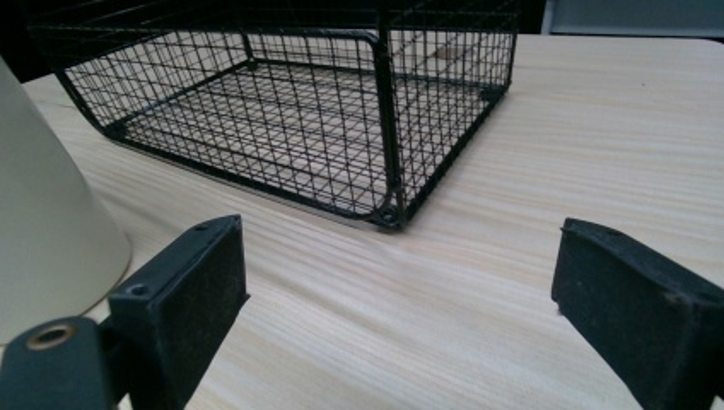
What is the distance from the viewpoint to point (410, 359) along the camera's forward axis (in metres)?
0.147

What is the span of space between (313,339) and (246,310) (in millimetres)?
38

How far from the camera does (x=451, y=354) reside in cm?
14.6

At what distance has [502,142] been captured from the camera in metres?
0.268

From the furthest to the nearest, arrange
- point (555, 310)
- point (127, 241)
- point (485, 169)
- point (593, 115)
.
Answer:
point (593, 115), point (485, 169), point (127, 241), point (555, 310)

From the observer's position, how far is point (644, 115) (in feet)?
0.912

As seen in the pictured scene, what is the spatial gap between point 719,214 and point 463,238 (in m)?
0.131

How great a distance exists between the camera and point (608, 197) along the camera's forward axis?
210 mm

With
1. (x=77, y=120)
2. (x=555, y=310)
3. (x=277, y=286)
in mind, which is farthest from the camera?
(x=77, y=120)

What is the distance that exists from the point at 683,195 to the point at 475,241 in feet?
0.402

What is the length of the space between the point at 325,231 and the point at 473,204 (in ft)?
0.289

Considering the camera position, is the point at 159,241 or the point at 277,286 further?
the point at 159,241

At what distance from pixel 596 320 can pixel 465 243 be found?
0.378 feet

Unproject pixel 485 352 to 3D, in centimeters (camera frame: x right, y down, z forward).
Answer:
(4.9, 5.8, 14.5)

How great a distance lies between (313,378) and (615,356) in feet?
0.350

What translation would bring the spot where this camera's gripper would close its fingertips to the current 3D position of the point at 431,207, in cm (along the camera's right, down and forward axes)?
(3.2, -0.5, 10.6)

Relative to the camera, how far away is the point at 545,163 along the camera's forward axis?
9.57 inches

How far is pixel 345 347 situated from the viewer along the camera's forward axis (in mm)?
154

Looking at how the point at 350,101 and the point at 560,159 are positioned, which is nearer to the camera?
the point at 560,159

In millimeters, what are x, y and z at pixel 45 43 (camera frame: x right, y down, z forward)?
(-254, -129, 296)

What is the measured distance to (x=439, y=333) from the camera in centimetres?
15.4

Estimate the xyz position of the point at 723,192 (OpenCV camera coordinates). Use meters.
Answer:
(0.199, -0.007, 0.203)

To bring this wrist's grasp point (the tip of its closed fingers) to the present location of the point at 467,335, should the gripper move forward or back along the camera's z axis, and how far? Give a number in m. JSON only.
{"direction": "forward", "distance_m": 0.039}

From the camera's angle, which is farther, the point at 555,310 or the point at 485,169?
the point at 485,169

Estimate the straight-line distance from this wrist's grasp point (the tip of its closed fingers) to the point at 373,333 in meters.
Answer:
0.066

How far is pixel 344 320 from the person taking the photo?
0.164 m

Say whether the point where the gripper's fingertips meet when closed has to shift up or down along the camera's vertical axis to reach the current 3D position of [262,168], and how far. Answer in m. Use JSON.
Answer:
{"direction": "up", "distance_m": 0.033}
